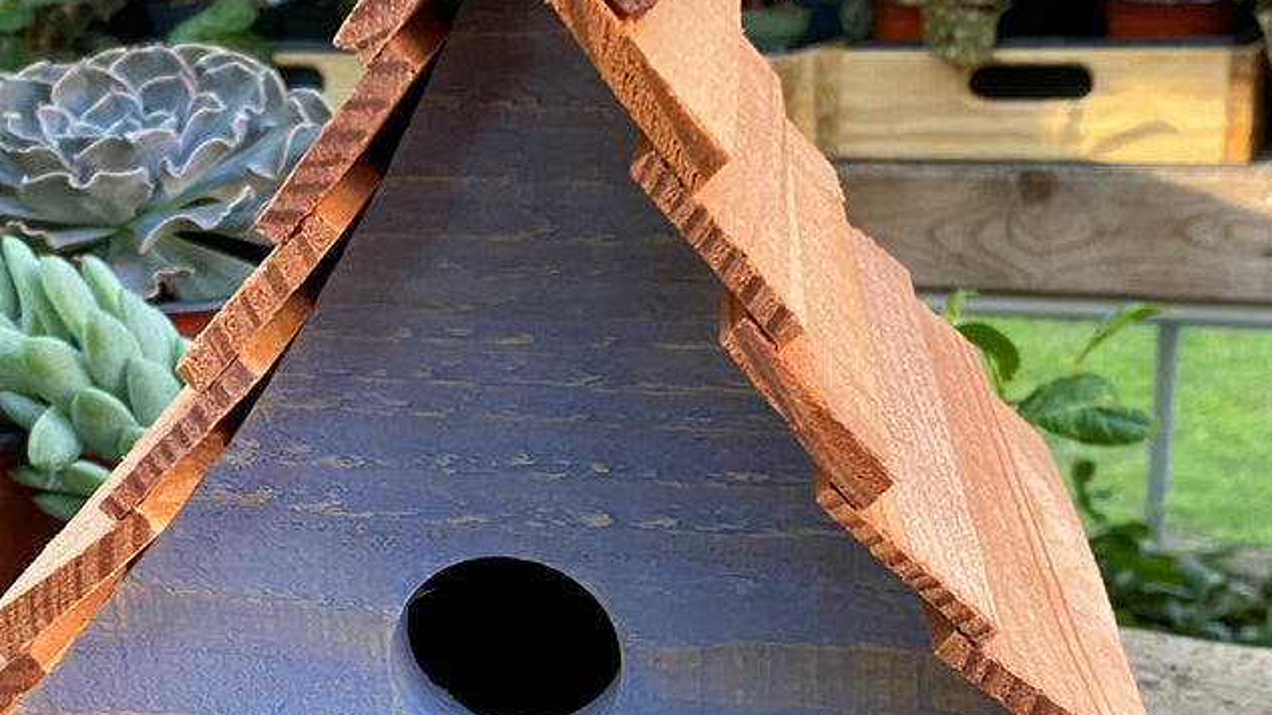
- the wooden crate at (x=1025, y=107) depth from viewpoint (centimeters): 150
